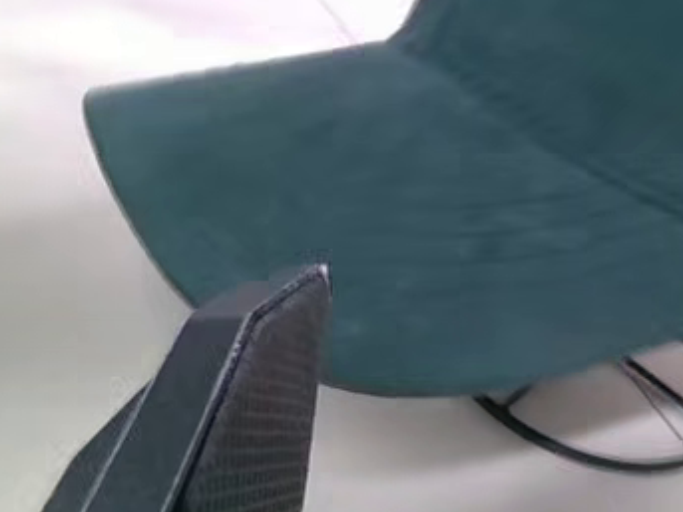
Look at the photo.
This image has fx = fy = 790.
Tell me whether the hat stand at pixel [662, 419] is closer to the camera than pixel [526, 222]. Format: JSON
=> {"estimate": false}
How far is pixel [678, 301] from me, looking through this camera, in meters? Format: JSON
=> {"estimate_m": 0.176}
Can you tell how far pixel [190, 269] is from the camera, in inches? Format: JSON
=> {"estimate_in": 7.4}
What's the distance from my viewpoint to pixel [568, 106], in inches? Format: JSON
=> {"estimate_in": 9.0}
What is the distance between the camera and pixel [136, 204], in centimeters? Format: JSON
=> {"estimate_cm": 21.0}
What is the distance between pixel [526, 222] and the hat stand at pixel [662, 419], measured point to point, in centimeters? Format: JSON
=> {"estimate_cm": 11.4}
